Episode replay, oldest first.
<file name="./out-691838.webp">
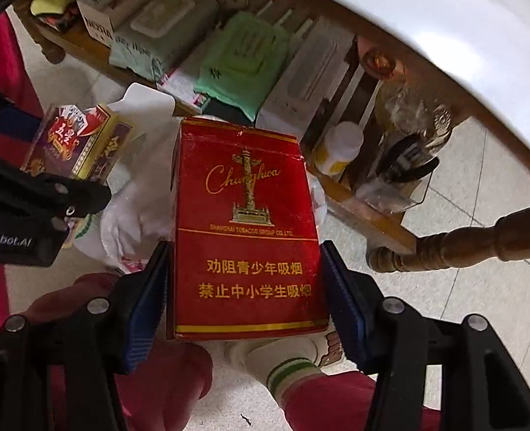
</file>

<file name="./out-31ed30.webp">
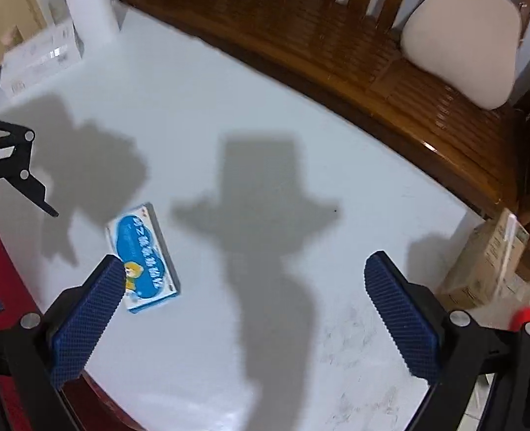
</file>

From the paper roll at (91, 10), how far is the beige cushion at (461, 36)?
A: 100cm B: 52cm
A

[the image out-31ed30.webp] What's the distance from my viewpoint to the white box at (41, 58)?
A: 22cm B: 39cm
B

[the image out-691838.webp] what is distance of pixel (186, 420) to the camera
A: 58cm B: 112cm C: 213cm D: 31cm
D

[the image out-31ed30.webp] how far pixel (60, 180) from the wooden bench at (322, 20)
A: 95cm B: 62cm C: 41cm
A

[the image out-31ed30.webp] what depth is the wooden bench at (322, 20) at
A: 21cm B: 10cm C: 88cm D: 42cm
C

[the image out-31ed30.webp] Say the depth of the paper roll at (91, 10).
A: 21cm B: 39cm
B

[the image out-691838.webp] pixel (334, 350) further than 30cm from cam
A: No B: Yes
B

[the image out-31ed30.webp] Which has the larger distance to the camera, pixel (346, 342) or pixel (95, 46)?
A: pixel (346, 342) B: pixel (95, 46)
B

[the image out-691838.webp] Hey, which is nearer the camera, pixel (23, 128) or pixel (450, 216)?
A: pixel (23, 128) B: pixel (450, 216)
A

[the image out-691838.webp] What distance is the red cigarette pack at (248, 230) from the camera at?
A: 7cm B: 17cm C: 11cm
C

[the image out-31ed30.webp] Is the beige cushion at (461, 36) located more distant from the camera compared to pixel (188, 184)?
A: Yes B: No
A

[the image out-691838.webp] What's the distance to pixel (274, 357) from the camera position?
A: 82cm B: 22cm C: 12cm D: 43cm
D

